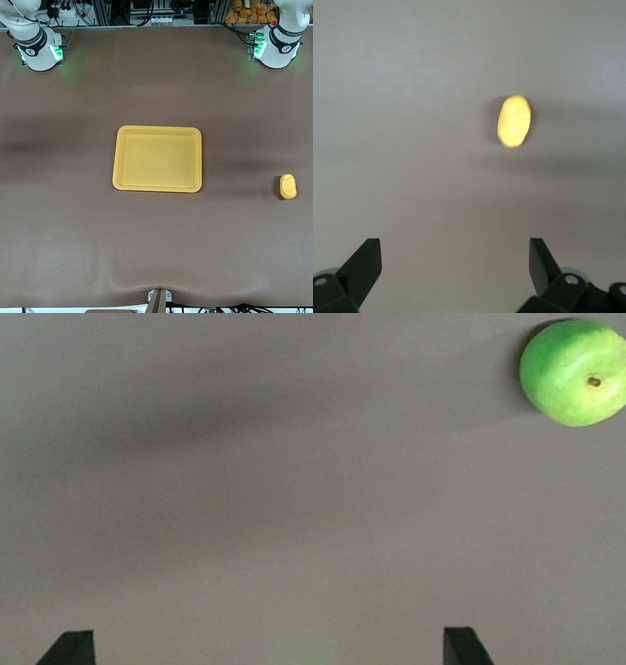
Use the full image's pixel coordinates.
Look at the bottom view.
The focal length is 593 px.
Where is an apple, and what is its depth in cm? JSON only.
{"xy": [580, 375], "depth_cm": 43.1}
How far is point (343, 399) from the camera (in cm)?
50.3
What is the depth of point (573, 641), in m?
0.62
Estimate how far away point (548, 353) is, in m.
0.44
